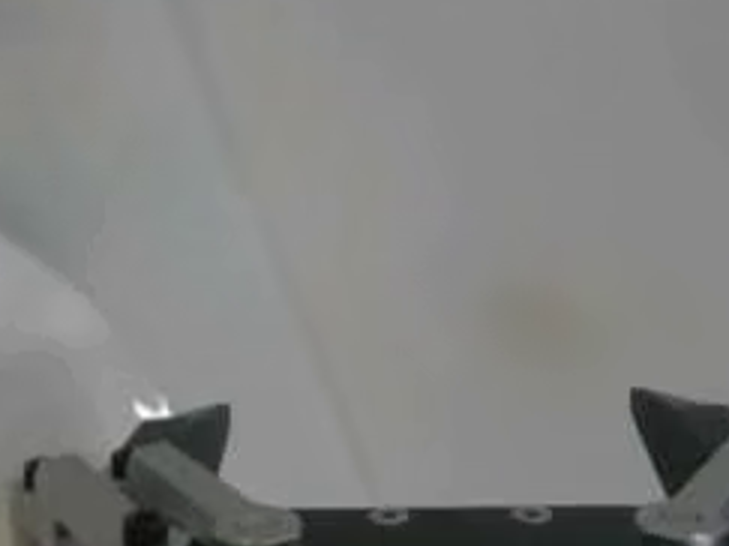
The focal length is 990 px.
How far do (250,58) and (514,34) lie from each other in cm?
16.9

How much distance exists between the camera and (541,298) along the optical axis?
1.856 feet

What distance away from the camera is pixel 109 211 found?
1.677 ft

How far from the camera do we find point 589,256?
0.552 metres

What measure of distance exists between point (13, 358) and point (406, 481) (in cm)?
28.7

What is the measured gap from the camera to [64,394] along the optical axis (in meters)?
0.412

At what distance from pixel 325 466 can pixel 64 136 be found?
0.239 m

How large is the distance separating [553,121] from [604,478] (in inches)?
8.00

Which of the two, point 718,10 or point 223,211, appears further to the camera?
point 223,211

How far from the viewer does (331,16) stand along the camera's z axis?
0.594m

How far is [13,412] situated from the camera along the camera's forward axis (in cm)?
39.4

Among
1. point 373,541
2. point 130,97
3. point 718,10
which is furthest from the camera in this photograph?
point 130,97

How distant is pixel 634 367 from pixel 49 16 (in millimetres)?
374

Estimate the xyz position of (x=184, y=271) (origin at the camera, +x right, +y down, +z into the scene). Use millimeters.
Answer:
(-98, -2, 545)

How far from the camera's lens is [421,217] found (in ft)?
1.925

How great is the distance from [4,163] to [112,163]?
77mm

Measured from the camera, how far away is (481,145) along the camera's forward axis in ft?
1.863

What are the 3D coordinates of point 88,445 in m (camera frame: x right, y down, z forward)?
(-0.114, 0.070, 0.418)

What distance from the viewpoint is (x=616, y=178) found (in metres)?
0.541

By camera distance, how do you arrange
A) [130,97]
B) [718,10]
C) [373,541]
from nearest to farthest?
[373,541], [718,10], [130,97]

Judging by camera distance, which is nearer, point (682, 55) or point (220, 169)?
point (682, 55)

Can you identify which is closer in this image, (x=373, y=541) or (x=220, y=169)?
(x=373, y=541)

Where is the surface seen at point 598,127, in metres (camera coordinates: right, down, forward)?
(0.130, -0.081, 0.542)
